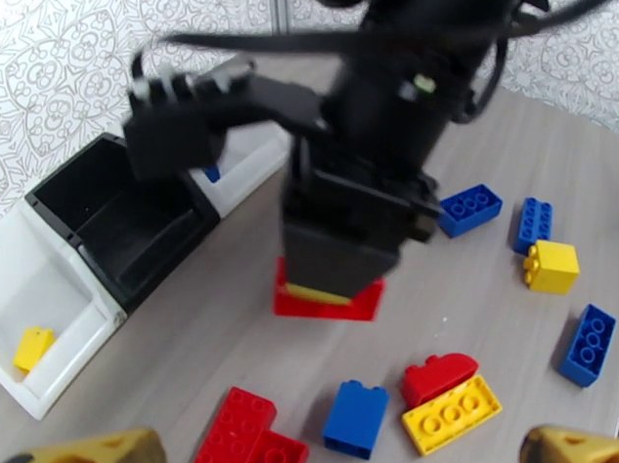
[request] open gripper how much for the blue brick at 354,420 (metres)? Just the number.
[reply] 0.032
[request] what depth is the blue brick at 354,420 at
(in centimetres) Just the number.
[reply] 23.2
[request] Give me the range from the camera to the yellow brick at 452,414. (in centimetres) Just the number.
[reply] 25.2
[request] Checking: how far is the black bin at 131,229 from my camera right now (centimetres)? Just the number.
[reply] 38.3
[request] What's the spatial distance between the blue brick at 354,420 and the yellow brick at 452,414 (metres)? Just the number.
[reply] 0.070
